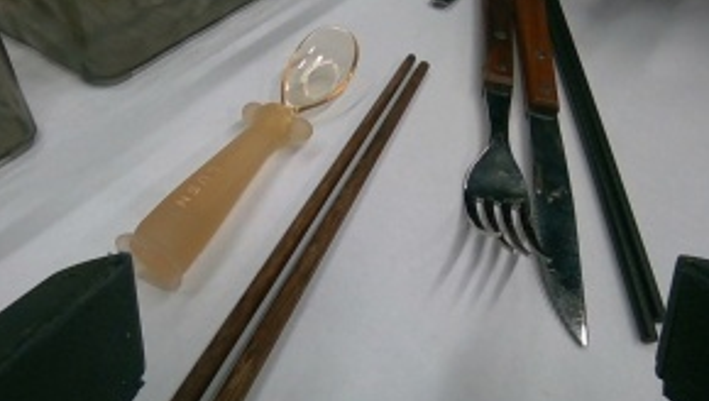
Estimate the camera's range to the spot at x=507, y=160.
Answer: Close to 0.20 metres.
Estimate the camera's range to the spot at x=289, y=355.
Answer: Close to 0.14 metres.
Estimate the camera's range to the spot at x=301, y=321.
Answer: Close to 0.15 metres.
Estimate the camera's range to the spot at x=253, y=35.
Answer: Close to 0.24 metres.
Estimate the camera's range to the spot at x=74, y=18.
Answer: Close to 0.19 metres.
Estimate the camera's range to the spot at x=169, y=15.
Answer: Close to 0.22 metres.
